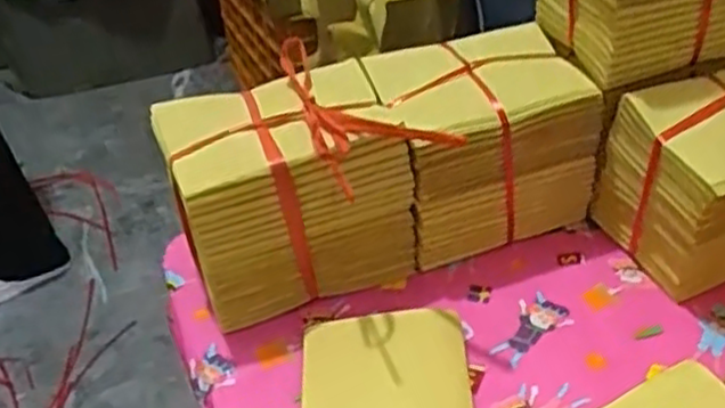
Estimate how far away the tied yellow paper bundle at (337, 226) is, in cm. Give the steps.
Edges: (267, 83), (334, 296)
Physical size ≈ 17.5 cm
Size in pixels = sqrt((334 - 267)^2 + (296 - 83)^2) = 223 px
Focal length ≈ 810 px
Depth = focal length * physical size / size in pixels = 810 * 17.5 / 223 = 63.6 cm
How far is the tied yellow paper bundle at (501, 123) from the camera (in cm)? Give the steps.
Edges: (411, 161), (604, 109)
Physical size ≈ 16.9 cm
Size in pixels = sqrt((604 - 411)^2 + (161 - 109)^2) = 200 px
Depth = focal length * physical size / size in pixels = 810 * 16.9 / 200 = 68.4 cm
